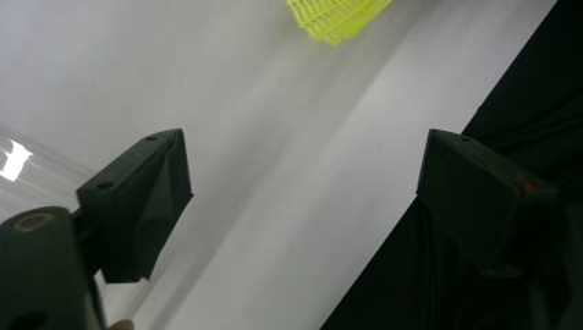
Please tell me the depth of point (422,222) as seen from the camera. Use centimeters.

28.6

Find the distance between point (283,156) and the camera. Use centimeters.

18.3

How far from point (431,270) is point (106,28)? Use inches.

12.5

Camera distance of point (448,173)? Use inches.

3.5

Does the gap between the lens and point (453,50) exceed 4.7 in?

yes

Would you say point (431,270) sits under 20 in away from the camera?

yes

